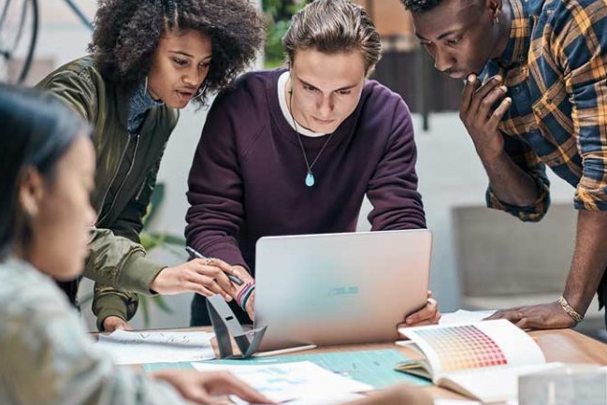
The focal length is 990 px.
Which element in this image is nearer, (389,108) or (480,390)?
(480,390)

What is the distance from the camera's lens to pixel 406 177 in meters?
2.27

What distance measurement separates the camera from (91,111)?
6.72 feet

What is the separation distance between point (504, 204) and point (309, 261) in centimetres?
64

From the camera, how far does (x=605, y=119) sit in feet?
5.90

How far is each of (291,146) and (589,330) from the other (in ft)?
7.16

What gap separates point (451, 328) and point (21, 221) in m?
0.91

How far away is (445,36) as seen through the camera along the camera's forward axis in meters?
1.91

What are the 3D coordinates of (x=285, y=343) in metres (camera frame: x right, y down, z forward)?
(-0.03, 0.26, 1.83)

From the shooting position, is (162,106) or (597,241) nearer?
(597,241)

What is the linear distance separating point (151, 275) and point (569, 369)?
0.89 m

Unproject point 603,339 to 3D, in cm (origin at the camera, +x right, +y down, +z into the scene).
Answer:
(116, 53, 379)

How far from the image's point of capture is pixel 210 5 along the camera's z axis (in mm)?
2137

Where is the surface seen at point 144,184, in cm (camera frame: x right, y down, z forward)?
(-38, -4, 239)

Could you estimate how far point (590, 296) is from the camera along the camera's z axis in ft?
6.23

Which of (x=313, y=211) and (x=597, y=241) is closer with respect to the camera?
(x=597, y=241)

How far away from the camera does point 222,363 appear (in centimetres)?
172

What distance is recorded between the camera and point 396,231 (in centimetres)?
177

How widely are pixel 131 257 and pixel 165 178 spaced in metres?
1.59

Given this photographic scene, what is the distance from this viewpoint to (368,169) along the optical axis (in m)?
2.27

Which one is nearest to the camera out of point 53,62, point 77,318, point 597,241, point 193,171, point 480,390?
point 77,318

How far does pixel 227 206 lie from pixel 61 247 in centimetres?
121

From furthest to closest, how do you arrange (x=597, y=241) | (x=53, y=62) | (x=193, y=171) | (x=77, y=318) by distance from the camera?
(x=53, y=62) → (x=193, y=171) → (x=597, y=241) → (x=77, y=318)
